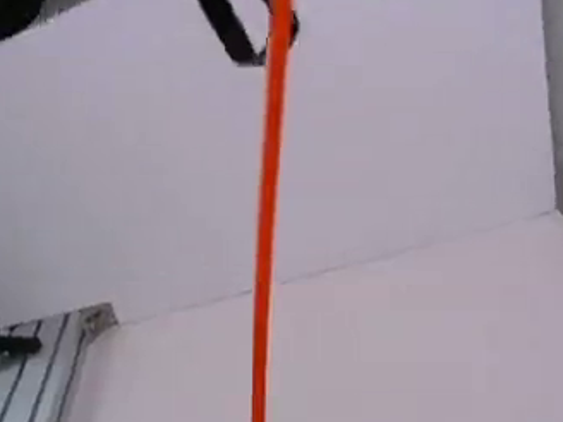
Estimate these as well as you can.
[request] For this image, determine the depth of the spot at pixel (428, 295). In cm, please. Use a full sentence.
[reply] The spot at pixel (428, 295) lies at roughly 80.6 centimeters from the camera.
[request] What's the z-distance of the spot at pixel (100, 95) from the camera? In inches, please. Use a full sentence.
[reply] Along the camera's viewing axis, the spot at pixel (100, 95) is 30.9 inches out.
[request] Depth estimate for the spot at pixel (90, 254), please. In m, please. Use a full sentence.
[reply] The camera sees the spot at pixel (90, 254) at a depth of 0.865 meters.
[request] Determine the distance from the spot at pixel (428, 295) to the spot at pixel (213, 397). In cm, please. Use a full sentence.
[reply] The direct distance between the spot at pixel (428, 295) and the spot at pixel (213, 397) works out to 28.0 centimeters.
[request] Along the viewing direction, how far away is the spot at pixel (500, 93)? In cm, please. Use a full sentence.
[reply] The estimated depth of the spot at pixel (500, 93) from the camera is 84.6 centimeters.
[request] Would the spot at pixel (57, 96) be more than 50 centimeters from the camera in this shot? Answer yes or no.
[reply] yes
